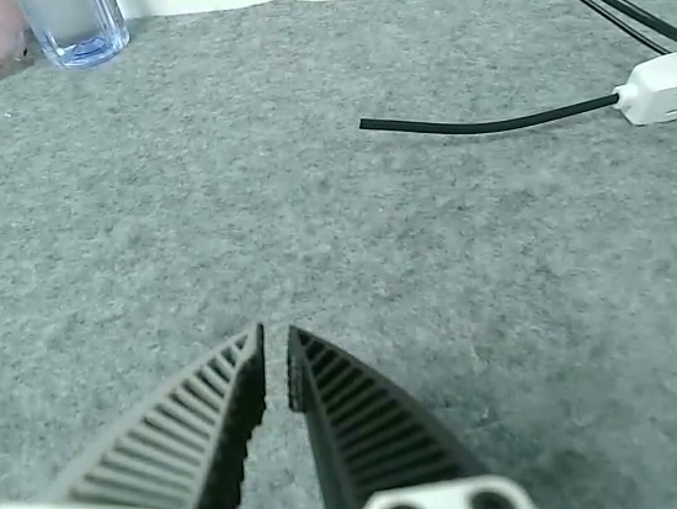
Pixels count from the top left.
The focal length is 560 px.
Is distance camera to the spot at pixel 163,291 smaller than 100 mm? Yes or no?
no

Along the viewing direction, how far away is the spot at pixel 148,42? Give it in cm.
about 35.3 cm

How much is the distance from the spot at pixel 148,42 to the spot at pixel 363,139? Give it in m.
about 0.178 m

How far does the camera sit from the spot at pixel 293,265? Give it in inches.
about 9.0 in

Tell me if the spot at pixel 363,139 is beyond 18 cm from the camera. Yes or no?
yes

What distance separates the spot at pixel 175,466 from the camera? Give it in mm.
about 82 mm

